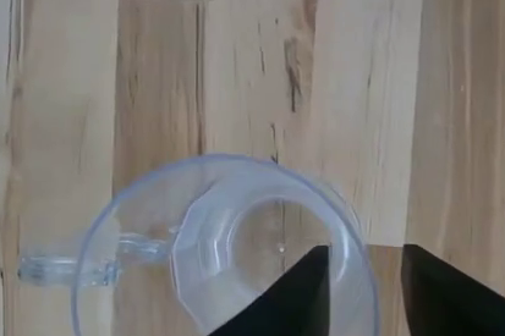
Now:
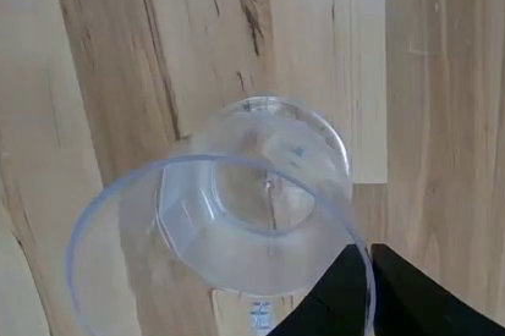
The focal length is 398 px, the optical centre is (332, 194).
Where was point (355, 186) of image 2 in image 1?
[371, 247]
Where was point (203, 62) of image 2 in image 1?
[240, 112]
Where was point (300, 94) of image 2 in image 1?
[328, 152]
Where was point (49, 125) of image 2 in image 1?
[73, 154]
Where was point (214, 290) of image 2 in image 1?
out of view
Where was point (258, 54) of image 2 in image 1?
[294, 110]
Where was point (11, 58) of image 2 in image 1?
[55, 87]
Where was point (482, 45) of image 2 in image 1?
[501, 126]
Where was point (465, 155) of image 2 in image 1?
[482, 227]
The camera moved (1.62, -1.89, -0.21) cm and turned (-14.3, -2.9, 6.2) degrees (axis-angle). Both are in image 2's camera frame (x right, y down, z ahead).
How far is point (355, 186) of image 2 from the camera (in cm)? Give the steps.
Same point in image 1: (371, 247)
Lens distortion: small
Without the rotation = (371, 247) rotated by (14.3, 2.9, -6.2) degrees = (392, 142)
Disparity in y = 142 - 186 = -44 px
Pixels from centre = 142 - 194 = -52 px
Depth = (focal length * move down - pixels from centre * move ahead) / disparity = (398 * (-1.89) - (-52) * (-0.21)) / (-44) = (-752.22 - 10.92) / (-44) = -763.14 / (-44) = 17.3 cm
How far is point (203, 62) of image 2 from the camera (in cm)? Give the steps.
Same point in image 1: (240, 112)
Lens distortion: small
Without the rotation = (240, 112) rotated by (14.3, 2.9, -6.2) degrees = (240, 13)
Disparity in y = 13 - 62 = -49 px
Pixels from centre = 13 - 194 = -181 px
Depth = (focal length * move down - pixels from centre * move ahead) / disparity = (398 * (-1.89) - (-181) * (-0.21)) / (-49) = (-752.22 - 38.01) / (-49) = -790.23 / (-49) = 16.1 cm
